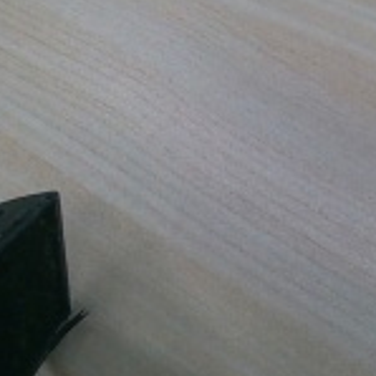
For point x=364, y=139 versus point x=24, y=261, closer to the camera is point x=24, y=261.
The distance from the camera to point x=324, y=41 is 0.122 metres.
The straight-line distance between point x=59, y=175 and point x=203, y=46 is 0.043 metres.
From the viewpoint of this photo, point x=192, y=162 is 0.113 metres away.
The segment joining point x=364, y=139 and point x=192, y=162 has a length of 0.036 metres.
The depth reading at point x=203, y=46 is 0.126 metres.
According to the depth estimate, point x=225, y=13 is 0.129 metres from the camera.
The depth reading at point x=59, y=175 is 0.117 metres.
